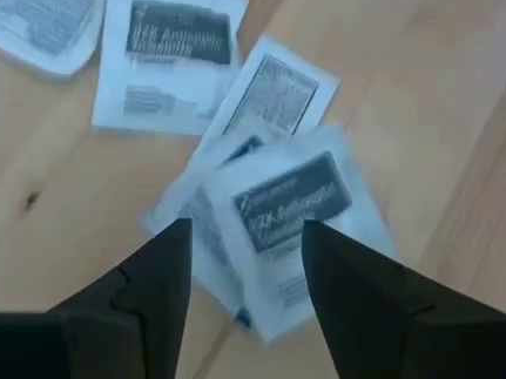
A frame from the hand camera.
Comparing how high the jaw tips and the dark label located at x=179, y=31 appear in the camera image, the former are lower.
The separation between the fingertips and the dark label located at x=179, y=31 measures 0.07 m.
